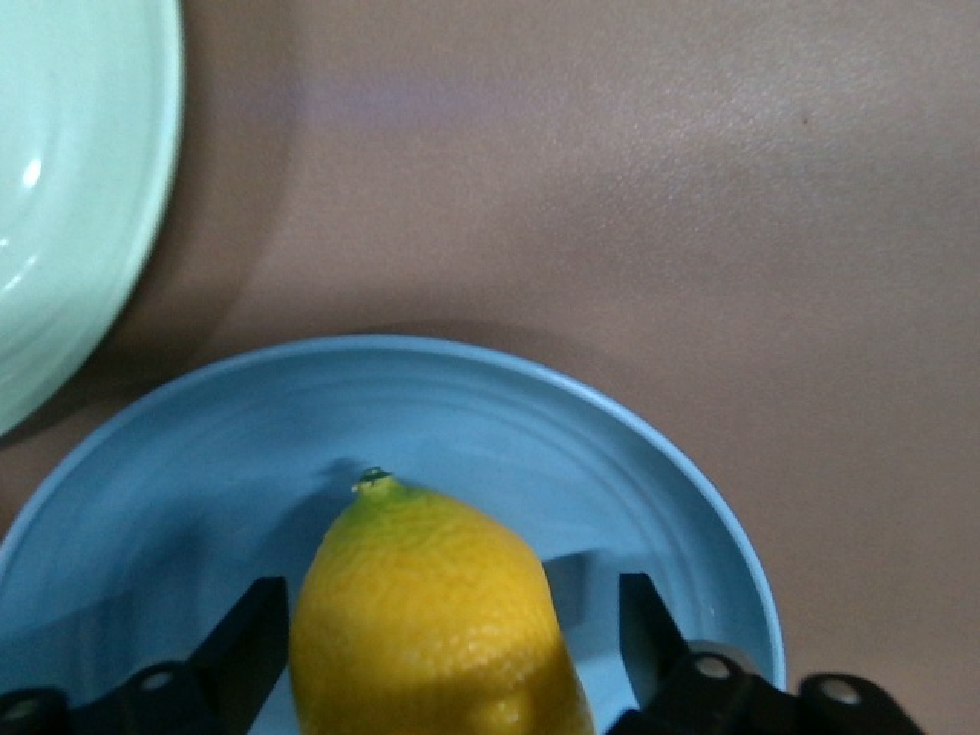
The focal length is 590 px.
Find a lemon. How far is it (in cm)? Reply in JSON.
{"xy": [426, 634], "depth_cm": 10.5}
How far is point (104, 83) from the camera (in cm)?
12.3
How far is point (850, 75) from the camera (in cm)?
14.0
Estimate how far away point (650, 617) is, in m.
0.13
